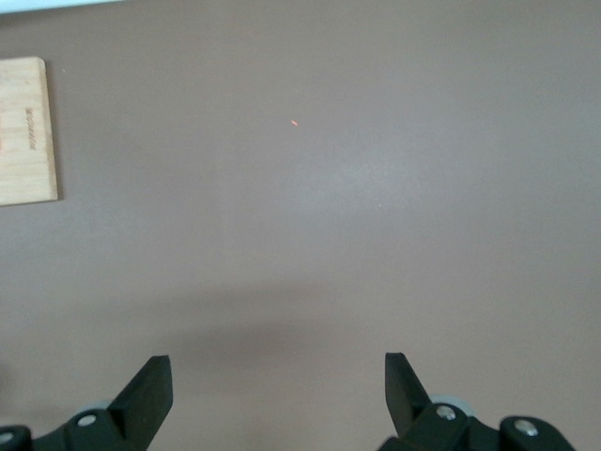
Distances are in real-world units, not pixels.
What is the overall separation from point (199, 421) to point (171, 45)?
0.640 meters

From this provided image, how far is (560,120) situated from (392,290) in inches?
15.37

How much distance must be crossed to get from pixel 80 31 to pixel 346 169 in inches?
20.22

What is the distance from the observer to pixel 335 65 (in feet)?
1.974

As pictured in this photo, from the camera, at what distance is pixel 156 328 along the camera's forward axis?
0.614m

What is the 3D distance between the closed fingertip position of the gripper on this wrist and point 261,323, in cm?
46.0

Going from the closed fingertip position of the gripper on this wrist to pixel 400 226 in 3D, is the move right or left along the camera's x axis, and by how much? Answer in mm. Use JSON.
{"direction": "right", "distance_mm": 172}

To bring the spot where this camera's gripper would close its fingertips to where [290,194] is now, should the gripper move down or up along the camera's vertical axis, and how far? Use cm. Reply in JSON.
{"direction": "up", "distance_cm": 11.5}

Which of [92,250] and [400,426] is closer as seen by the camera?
[400,426]

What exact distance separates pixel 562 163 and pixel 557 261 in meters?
0.162

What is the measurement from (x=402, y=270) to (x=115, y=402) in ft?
1.752

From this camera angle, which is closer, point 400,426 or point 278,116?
point 400,426

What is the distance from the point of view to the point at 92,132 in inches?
24.24

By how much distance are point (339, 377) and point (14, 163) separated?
650 millimetres

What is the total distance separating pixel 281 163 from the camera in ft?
1.987

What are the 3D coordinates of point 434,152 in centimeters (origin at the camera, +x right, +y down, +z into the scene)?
(21.6, -12.2, 59.7)

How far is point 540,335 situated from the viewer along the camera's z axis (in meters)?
0.592

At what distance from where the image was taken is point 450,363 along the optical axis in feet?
1.961

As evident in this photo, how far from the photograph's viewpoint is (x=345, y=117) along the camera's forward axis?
1.974ft

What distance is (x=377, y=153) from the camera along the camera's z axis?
1.969ft

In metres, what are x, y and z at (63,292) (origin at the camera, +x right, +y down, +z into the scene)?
(-0.412, 0.113, 0.619)

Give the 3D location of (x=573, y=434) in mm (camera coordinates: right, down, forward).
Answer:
(443, 340, 592)

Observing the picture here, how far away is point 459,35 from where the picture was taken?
594mm

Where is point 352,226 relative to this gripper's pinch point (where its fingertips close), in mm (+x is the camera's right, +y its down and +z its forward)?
(93, -60, 438)

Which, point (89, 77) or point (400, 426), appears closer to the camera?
point (400, 426)
